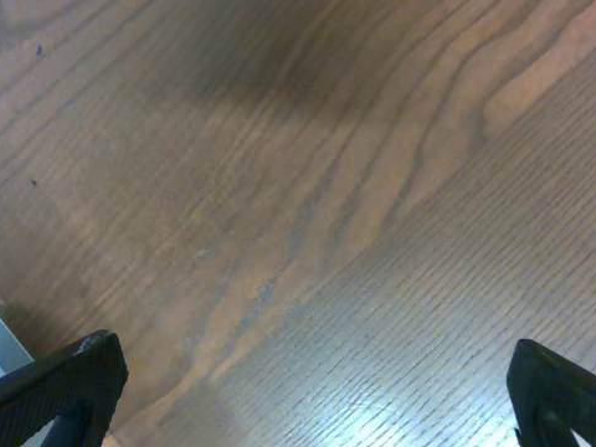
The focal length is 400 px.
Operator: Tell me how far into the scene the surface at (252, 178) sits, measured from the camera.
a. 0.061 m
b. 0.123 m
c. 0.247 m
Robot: c
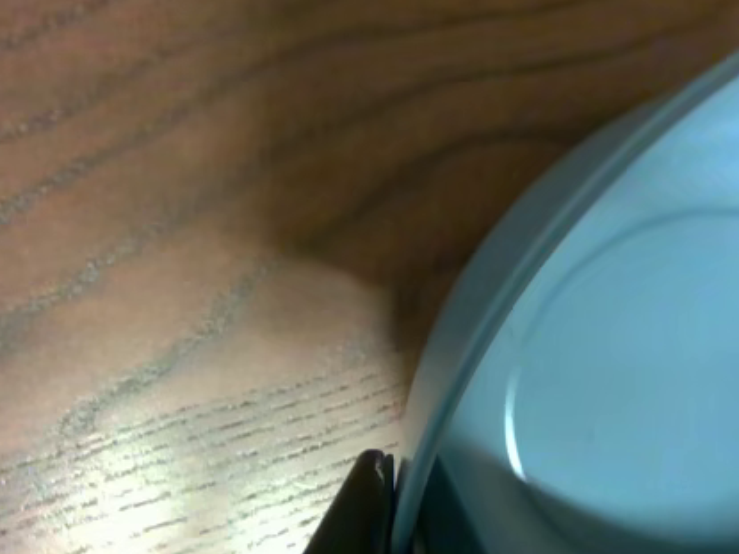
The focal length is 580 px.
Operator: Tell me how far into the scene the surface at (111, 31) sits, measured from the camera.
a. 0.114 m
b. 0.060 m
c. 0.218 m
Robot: a
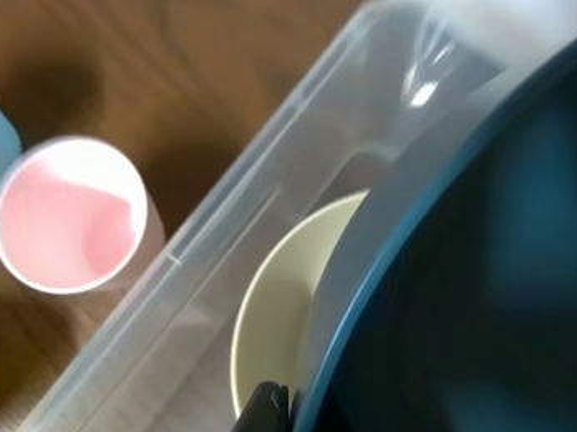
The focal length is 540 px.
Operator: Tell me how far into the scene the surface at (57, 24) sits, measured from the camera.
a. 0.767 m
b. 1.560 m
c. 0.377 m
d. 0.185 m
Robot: c
